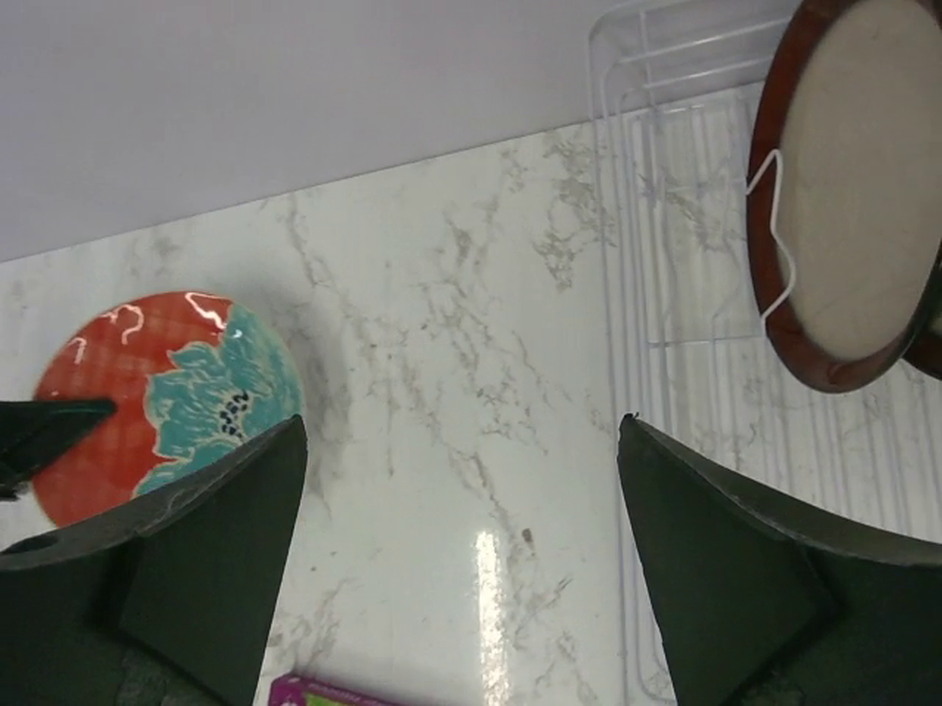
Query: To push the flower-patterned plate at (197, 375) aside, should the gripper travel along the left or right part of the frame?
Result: left
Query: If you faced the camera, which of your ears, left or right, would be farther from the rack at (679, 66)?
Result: right
